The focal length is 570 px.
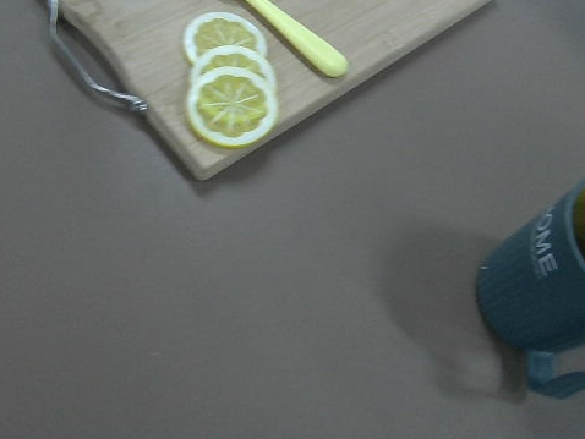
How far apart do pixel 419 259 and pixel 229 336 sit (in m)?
0.135

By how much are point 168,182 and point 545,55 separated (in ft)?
1.131

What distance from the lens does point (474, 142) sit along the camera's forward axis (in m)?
0.429

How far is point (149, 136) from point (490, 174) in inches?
9.60

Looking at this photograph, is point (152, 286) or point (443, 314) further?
point (443, 314)

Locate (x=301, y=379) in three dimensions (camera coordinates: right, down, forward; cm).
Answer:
(0.5, 9.0, 32.3)

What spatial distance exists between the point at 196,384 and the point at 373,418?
101mm

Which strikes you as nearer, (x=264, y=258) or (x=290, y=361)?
(x=290, y=361)

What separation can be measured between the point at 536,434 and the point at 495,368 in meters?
0.042

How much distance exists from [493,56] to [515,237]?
19.6cm

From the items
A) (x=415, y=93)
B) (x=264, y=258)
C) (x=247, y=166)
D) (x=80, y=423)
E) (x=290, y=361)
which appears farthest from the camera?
(x=415, y=93)

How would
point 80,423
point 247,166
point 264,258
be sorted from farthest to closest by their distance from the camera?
point 247,166
point 264,258
point 80,423

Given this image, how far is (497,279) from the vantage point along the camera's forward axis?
0.353m

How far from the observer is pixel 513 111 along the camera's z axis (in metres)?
0.452

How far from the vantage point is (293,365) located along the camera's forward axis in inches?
12.81

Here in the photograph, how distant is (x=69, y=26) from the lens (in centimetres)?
38.8

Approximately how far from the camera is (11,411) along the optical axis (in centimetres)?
28.2

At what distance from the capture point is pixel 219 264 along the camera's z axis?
341 mm

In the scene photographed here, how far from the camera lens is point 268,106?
0.369 m

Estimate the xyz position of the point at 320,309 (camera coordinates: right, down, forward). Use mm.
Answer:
(16, 54, 343)

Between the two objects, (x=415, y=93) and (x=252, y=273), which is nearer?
(x=252, y=273)

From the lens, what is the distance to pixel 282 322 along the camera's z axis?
334mm

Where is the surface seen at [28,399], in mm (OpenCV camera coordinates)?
(-133, 91, 287)
